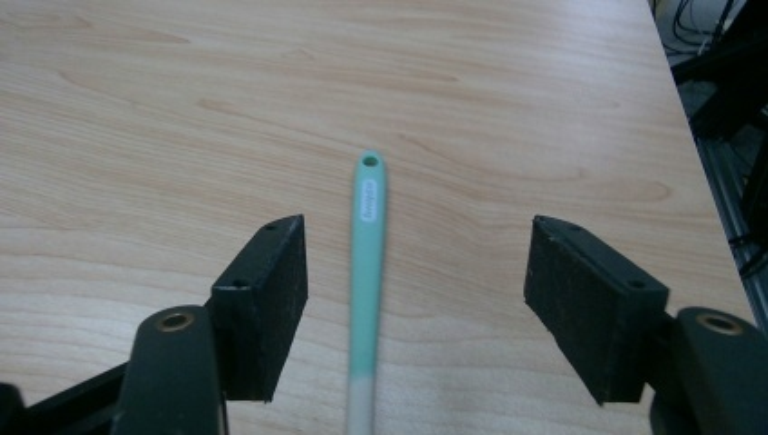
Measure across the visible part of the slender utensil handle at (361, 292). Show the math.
Real size ≈ 1.2 cm
Opposite edges: (349, 292), (380, 293)
Apparent size = √((380 − 349)² + (293 − 292)²) = 31 px
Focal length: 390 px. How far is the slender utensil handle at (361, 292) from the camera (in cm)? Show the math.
Depth = focal length × real size / apparent size = 390 × 1.2 / 31 = 15.1 cm
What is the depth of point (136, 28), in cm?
25.8
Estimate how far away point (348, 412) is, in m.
0.130
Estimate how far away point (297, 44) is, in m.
0.253
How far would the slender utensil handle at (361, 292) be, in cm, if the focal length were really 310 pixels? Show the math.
Depth = focal length × real size / apparent size = 310 × 1.2 / 31 = 12.0 cm
